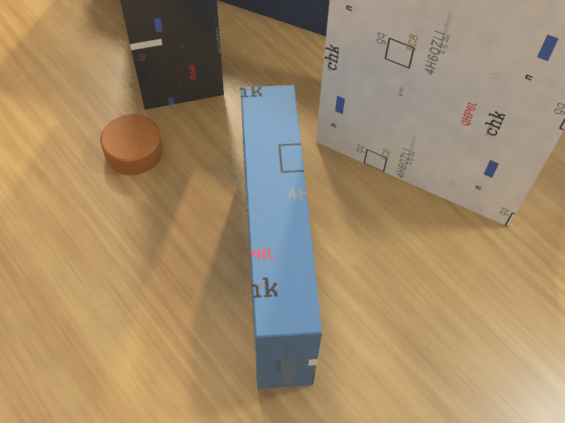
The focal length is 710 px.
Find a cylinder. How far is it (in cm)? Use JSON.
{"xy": [131, 144], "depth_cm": 52.4}
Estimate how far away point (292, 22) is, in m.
0.617
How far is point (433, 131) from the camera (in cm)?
47.6
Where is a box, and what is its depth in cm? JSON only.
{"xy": [279, 240], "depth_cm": 40.6}
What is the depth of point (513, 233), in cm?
51.4
